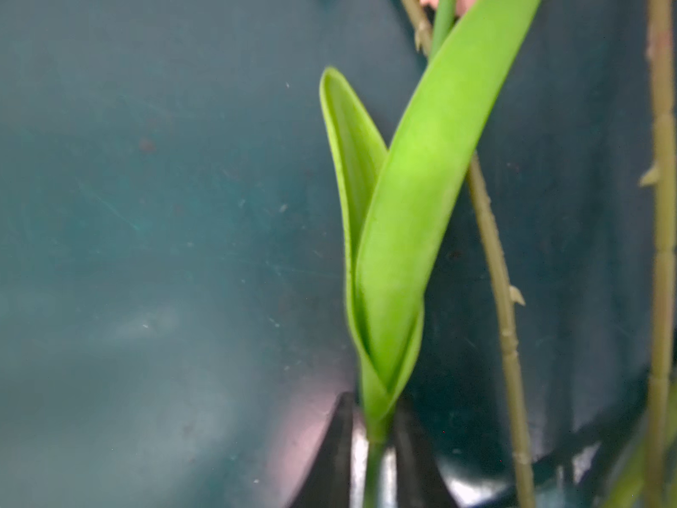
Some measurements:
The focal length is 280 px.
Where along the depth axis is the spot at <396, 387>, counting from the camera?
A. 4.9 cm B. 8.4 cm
B
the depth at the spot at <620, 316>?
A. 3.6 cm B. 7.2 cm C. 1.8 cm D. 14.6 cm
B
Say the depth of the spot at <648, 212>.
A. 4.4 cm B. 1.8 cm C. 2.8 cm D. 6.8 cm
D
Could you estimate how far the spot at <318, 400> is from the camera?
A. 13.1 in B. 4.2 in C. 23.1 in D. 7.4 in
B
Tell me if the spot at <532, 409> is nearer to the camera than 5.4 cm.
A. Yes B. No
B
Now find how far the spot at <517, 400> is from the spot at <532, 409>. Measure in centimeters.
0.6 cm.
